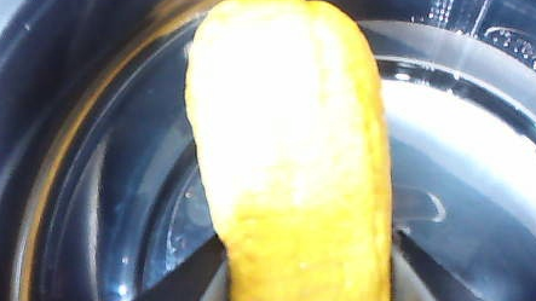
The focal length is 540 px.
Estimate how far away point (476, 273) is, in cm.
16.9
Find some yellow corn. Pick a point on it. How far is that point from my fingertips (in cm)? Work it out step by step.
Where the fingertips would meet: at (318, 239), depth ≈ 13.4 cm
Yellow corn: at (283, 100), depth ≈ 10.1 cm
Forward = object depth - fingertip depth = 10.1 - 13.4 = -3.3 cm
Right of the fingertips ≈ -0.6 cm
Down from the fingertips ≈ -3.2 cm
Distance = √(forward² + right² + down²) = √((-3.3)² + (-0.6)² + (-3.2)²) = 4.6 cm
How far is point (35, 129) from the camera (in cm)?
15.2
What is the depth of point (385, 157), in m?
0.109
